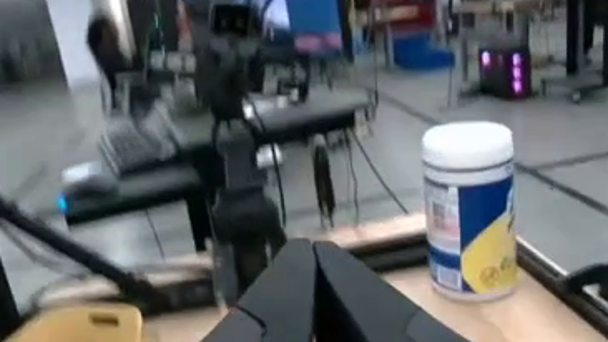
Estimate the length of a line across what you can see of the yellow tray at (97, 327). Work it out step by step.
Real size ≈ 15.2 cm
Edge pixels: (10, 337), (142, 337)
Size in pixels = 142 - 10 = 132 px
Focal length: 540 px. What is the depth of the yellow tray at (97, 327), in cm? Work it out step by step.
Depth = focal length · real size / size in pixels = 540 · 15.2 / 132 = 62.2 cm
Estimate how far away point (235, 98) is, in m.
0.60
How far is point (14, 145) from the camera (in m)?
4.84
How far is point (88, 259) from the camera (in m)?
0.73
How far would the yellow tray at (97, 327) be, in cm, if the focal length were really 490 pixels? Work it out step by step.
Depth = focal length · real size / size in pixels = 490 · 15.2 / 132 = 56.4 cm
